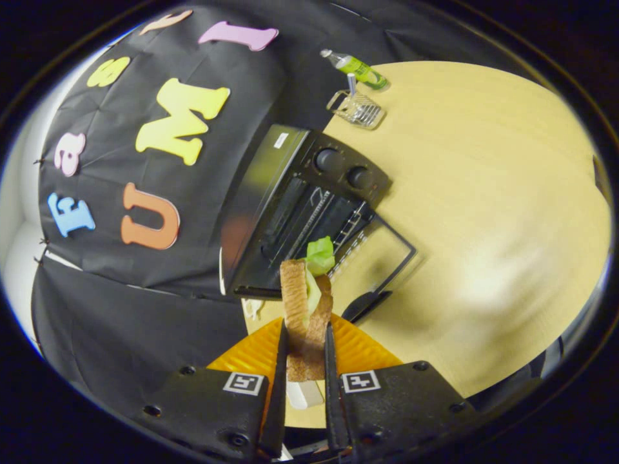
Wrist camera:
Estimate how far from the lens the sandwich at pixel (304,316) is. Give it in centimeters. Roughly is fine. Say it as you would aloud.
thirteen centimetres
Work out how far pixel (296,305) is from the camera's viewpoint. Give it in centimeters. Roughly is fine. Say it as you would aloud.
thirteen centimetres
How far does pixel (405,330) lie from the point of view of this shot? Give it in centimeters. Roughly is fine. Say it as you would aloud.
twenty-six centimetres
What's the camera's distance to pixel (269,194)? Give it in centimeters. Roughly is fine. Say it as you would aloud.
twenty-nine centimetres
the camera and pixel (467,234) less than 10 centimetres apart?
no
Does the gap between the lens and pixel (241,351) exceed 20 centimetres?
no
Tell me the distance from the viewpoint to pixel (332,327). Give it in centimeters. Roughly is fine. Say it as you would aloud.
twelve centimetres
